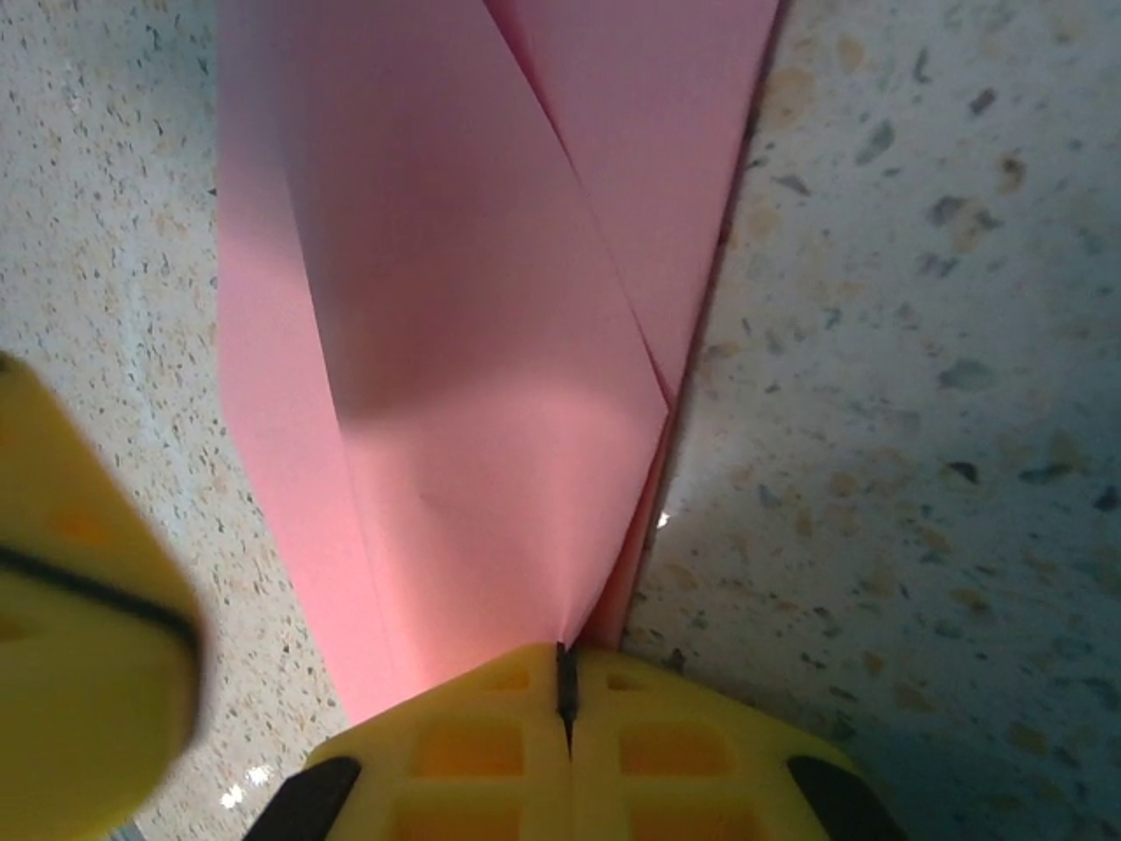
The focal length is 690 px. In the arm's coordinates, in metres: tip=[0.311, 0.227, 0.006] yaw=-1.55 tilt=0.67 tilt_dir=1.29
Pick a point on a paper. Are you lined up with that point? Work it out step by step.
Paper: at (473, 351)
Spot straight below the gripper: (579, 676)
Offset right in the picture: about -0.011 m
Offset up in the picture: about 0.045 m
Picture right, in the arm's axes = (cos(yaw), sin(yaw)) = (cos(-1.55), sin(-1.55)) = (0.021, -1.000)
Picture up, in the arm's axes = (-sin(yaw), cos(yaw)) = (1.000, 0.021)
Move = offset right * picture right + offset up * picture up = -0.011 * (0.021, -1.000) + 0.045 * (1.000, 0.021) = (0.045, 0.012) m
New position = tip + move = (0.311, 0.227) + (0.045, 0.012) = (0.356, 0.239) m
Length of the move = sqrt(0.045^2 + 0.012^2) = 0.047 m
Lined up (within 0.02 m)? 0.047 >= 0.02, so no
